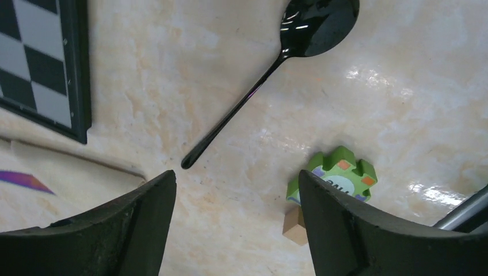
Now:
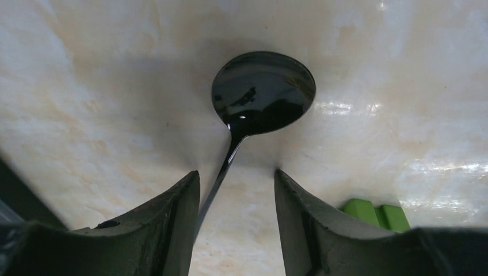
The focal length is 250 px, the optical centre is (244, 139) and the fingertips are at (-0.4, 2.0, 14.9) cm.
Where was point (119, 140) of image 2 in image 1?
[194, 32]
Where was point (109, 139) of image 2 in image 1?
[186, 29]
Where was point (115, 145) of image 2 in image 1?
[188, 36]
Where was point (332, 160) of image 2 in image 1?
[340, 100]
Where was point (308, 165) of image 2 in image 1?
[320, 101]
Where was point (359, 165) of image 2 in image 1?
[356, 112]
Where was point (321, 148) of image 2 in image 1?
[337, 86]
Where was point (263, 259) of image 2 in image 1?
[244, 200]
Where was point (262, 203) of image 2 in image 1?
[272, 131]
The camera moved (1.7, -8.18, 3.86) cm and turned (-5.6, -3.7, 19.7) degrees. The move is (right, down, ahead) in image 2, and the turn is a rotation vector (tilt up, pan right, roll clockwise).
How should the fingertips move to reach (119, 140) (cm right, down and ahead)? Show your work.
Match in image 1: (194, 32)
Lens distortion: small
Without the rotation = (194, 32) rotated by (5.6, 3.7, -19.7) degrees = (170, 26)
Parallax in y = 26 - 140 = -114 px
Pixels from centre = 26 - 139 = -113 px
Depth = (focal length · move down - pixels from centre · move ahead) / parallax = (250 · (-8.18) - (-113) · 3.86) / (-114) = (-2045 - (-436.18)) / (-114) = -1608.82 / (-114) = 14.1 cm
Right of the camera = (x - centre x) · depth / focal length = (119 - 244) · 14.1 / 250 = -7.0 cm
Down from the camera = (y - centre y) · depth / focal length = (140 - 139) · 14.1 / 250 = 0.1 cm
From the fingertips = (right, down, depth) - fingertips = (-7.0, 0.1, 14.1) - (-0.4, 2.0, 14.9) = (-6.6, -1.9, -0.8) cm
Between the fingers? no
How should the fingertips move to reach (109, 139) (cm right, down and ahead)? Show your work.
Match in image 1: (186, 29)
Lens distortion: small
Without the rotation = (186, 29) rotated by (5.6, 3.7, -19.7) degrees = (162, 26)
Parallax in y = 26 - 139 = -113 px
Pixels from centre = 26 - 139 = -113 px
Depth = (focal length · move down - pixels from centre · move ahead) / parallax = (250 · (-8.18) - (-113) · 3.86) / (-113) = (-2045 - (-436.18)) / (-113) = -1608.82 / (-113) = 14.2 cm
Right of the camera = (x - centre x) · depth / focal length = (109 - 244) · 14.2 / 250 = -7.7 cm
Down from the camera = (y - centre y) · depth / focal length = (139 - 139) · 14.2 / 250 = 0.0 cm
From the fingertips = (right, down, depth) - fingertips = (-7.7, 0.0, 14.2) - (-0.4, 2.0, 14.9) = (-7.3, -2.0, -0.7) cm
Between the fingers? no
